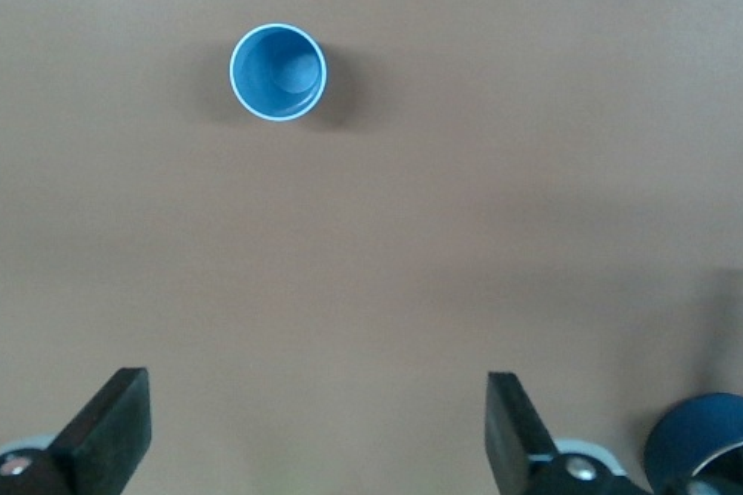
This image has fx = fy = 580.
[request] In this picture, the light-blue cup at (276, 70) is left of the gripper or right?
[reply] left
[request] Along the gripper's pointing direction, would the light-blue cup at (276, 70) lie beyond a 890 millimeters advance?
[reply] no
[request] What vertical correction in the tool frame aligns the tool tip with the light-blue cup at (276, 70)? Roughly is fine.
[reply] 118 millimeters up
